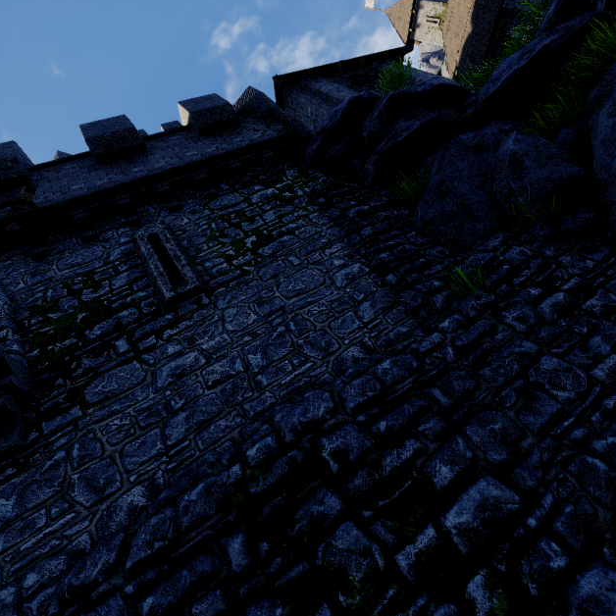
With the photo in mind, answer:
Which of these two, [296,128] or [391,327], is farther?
[296,128]

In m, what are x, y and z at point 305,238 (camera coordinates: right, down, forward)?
(-0.05, -1.53, 6.98)

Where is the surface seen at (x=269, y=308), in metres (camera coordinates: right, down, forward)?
(-0.71, 0.01, 5.74)

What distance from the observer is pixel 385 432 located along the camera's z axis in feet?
12.4

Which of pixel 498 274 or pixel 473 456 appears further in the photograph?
pixel 498 274

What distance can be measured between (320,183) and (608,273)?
20.7ft

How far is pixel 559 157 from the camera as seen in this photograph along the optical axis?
6092mm

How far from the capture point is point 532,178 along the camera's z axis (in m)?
5.90

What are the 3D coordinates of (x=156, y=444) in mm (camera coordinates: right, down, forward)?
(-2063, 1864, 4280)

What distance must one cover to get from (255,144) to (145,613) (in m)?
9.82

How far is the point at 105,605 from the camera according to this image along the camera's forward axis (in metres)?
3.11

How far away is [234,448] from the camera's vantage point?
419cm

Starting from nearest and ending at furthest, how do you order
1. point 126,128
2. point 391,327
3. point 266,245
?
point 391,327 → point 266,245 → point 126,128

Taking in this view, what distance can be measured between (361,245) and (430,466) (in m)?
4.39

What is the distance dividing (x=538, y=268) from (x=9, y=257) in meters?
10.7

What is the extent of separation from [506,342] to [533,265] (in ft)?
5.89

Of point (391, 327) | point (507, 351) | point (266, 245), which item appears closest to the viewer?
point (507, 351)

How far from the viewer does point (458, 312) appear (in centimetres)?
516

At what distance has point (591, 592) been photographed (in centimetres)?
259

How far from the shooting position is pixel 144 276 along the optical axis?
21.0 feet

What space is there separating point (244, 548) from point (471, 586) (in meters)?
2.13

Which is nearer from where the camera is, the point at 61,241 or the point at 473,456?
the point at 473,456

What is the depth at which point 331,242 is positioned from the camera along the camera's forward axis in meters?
6.86
